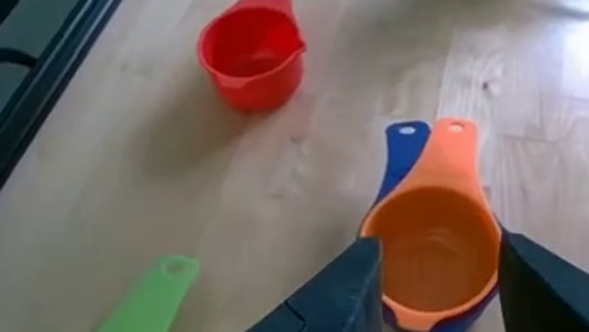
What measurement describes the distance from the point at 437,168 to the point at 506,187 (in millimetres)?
88

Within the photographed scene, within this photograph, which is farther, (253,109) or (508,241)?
(253,109)

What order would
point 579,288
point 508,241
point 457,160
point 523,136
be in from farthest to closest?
point 523,136 → point 457,160 → point 508,241 → point 579,288

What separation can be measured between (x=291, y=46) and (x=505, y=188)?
0.633 ft

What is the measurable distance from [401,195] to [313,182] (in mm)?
102

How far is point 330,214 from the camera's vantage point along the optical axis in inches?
14.82

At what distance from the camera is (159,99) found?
458 millimetres

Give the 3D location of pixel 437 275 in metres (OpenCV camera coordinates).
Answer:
(0.077, 0.059, 0.287)

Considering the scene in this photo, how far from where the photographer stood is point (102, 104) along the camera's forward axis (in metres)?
0.47

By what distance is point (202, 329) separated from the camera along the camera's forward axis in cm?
34.8

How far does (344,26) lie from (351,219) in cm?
18.6

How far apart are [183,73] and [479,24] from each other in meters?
0.25

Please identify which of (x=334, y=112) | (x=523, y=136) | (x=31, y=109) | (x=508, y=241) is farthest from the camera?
(x=31, y=109)

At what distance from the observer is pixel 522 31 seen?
1.437 feet

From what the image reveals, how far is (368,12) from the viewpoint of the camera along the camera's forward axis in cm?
47.7

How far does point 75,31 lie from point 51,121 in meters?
0.09

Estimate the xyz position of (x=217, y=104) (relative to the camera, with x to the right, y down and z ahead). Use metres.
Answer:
(-0.058, -0.048, 0.446)

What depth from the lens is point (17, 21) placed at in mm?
1801

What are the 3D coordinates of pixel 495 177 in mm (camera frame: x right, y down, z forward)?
(141, 8, 369)

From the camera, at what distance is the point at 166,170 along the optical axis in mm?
419

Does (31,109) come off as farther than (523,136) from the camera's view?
Yes

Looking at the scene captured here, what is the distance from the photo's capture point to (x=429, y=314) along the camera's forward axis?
10.64 inches

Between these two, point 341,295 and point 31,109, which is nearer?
point 341,295
